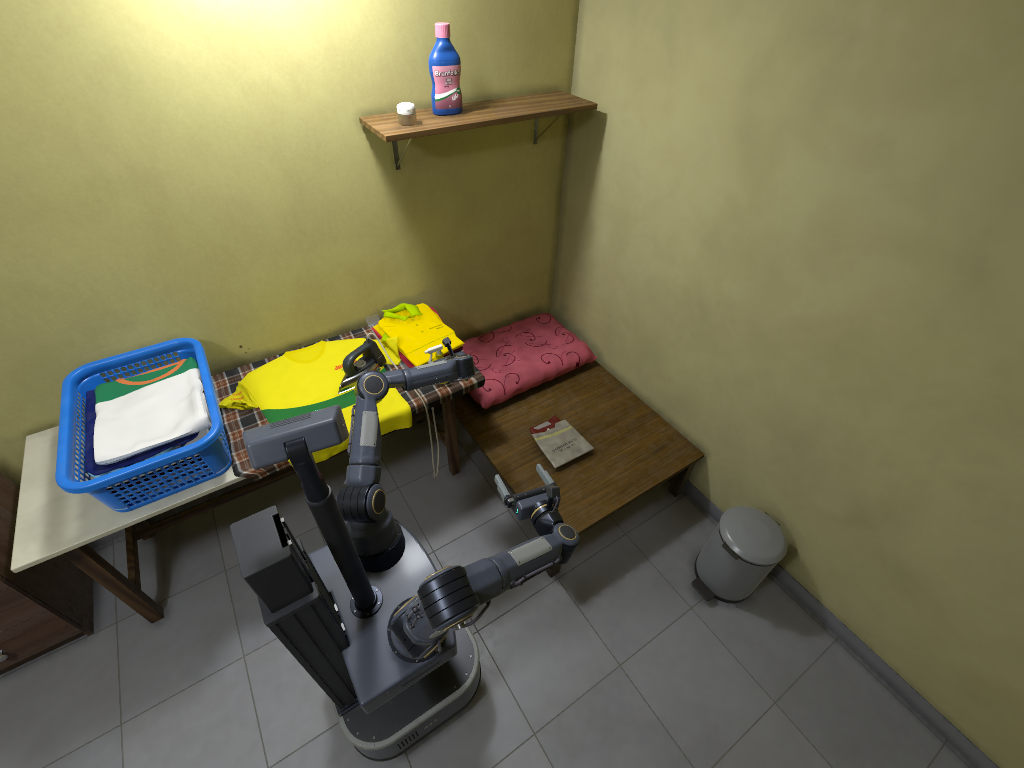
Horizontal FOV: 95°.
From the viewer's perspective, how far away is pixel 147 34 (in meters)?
1.289

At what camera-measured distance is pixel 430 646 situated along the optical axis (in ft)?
3.515

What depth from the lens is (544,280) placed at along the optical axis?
2.697 m

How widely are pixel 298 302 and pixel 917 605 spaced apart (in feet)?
8.298

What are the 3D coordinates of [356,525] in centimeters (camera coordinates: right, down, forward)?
(-44.3, 40.3, 135.1)

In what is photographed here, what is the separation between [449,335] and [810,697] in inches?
77.68

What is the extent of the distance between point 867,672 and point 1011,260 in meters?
1.586

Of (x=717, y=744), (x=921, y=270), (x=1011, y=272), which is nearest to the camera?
(x=1011, y=272)

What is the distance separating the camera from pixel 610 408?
7.801 feet

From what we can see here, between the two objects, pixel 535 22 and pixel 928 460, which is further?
pixel 535 22

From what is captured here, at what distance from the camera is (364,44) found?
157.1cm

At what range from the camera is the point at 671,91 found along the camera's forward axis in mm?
1679

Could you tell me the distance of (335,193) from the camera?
1.799 meters

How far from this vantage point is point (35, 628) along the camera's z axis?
1679 mm

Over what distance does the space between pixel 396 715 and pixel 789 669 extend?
57.95 inches

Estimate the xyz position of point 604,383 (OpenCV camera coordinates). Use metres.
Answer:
(0.490, -0.003, 2.511)

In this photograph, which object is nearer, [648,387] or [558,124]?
[558,124]

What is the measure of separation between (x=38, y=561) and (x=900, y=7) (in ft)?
8.829

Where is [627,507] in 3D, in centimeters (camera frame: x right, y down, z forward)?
(56.8, 60.7, 233.2)

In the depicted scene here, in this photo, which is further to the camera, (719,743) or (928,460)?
(719,743)

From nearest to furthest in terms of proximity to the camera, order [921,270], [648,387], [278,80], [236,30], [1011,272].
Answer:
[1011,272] → [921,270] → [236,30] → [278,80] → [648,387]

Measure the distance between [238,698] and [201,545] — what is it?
0.717 m

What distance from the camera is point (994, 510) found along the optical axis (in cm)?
131.1
